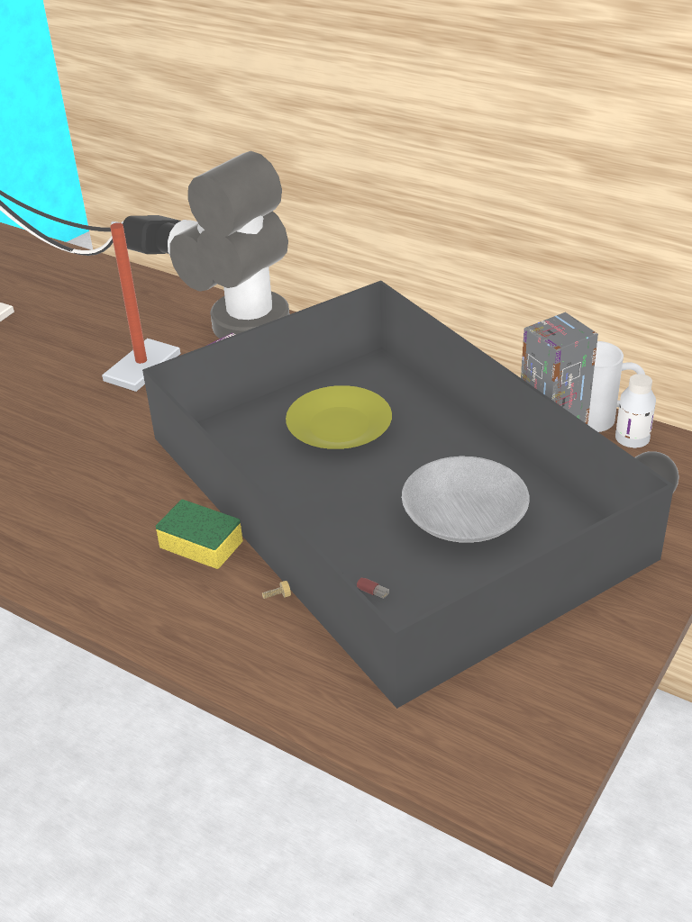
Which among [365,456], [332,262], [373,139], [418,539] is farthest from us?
[332,262]

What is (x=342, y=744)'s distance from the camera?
3.989 feet

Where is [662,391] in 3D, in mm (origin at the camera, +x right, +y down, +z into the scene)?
(543, -120, 1959)

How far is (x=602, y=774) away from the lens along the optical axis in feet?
3.85

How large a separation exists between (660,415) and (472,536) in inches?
27.03

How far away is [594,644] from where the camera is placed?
4.299 feet

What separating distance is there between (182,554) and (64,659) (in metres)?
1.18

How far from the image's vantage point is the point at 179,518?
1451 mm

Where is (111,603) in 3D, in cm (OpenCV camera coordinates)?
(-28.6, 17.4, 139.2)

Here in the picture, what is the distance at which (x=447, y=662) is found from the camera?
125.9cm

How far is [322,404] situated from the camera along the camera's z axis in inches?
66.04

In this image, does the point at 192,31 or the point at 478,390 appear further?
the point at 192,31

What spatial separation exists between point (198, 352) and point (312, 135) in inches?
25.41

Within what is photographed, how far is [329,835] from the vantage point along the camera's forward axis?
213.7 centimetres

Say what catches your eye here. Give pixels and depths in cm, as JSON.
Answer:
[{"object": "sponge", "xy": [199, 533], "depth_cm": 142.7}, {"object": "bowl", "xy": [465, 499], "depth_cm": 150.6}]

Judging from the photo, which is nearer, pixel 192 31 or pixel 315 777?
pixel 192 31

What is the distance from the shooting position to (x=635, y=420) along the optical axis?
1.56 m

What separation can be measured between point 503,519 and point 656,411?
64.4cm
